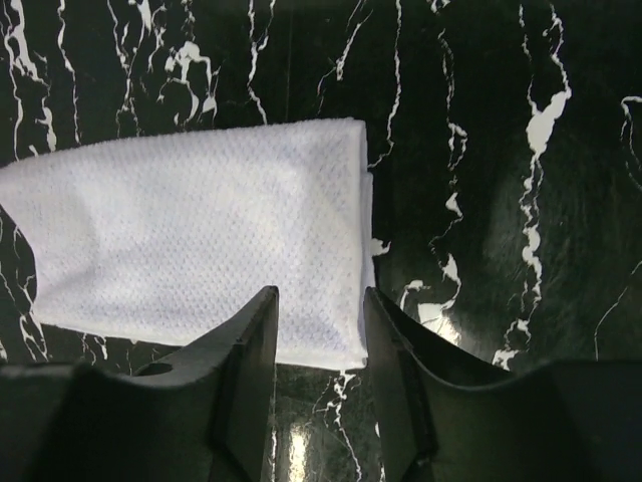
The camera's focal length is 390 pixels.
- what is distance of pixel <302, 61> to the camera
[A] 30.7 centimeters
[B] 20.4 centimeters
[C] 46.1 centimeters
- B
- what is distance of pixel <396, 383> to the camera
[A] 16.2 centimeters
[B] 8.1 centimeters
- B
- what is distance of pixel <353, 136> to the camera
[A] 18.0 centimeters
[B] 29.4 centimeters
- A
- what is distance of pixel <357, 213> to the camera
[A] 18.8 centimeters
[B] 29.7 centimeters
- A
